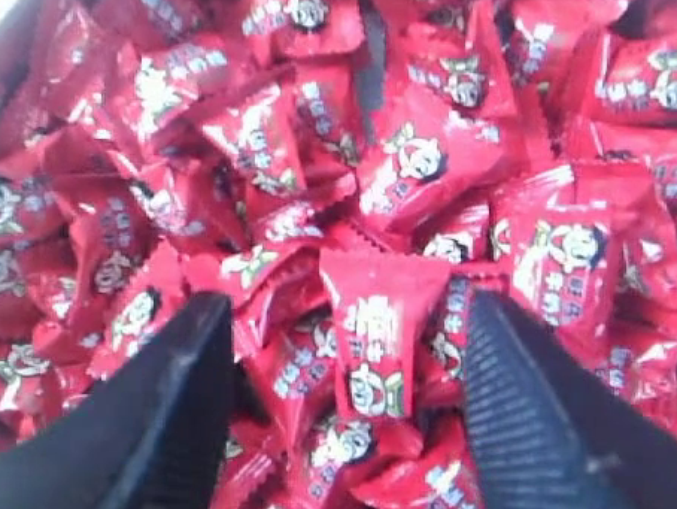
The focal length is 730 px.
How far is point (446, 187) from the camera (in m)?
0.18
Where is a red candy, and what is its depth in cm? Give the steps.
Pixel: (383, 293)
Endpoints: (384, 255), (384, 415)
Apparent size = 415 - 255 = 160 px
Real size ≈ 3.5 cm
Depth = focal length × real size / apparent size = 730 × 3.5 / 160 = 16.0 cm
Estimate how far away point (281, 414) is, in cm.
18.0
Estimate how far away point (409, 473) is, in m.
0.18
